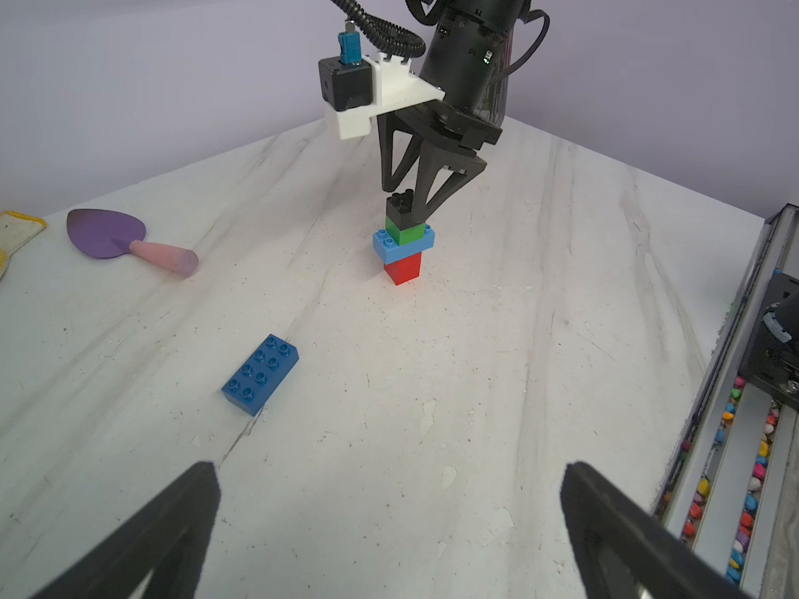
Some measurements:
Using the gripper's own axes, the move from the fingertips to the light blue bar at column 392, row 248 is 0.2 in left, 2.0 in down and 11.4 in forward.
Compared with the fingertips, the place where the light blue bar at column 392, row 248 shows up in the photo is higher.
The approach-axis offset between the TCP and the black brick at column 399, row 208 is 11.4 in.
